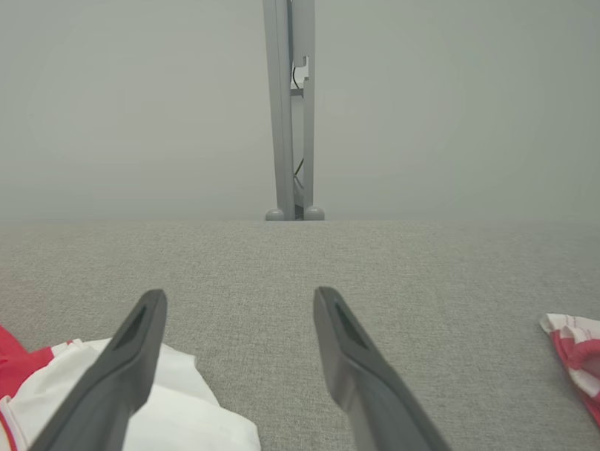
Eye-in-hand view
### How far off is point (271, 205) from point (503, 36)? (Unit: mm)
440 millimetres

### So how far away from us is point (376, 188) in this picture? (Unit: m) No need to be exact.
0.73 metres

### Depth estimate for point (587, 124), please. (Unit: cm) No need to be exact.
66 centimetres

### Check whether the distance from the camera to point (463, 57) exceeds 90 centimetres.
no

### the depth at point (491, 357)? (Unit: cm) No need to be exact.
26 centimetres

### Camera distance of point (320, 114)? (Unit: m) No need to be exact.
0.67 metres

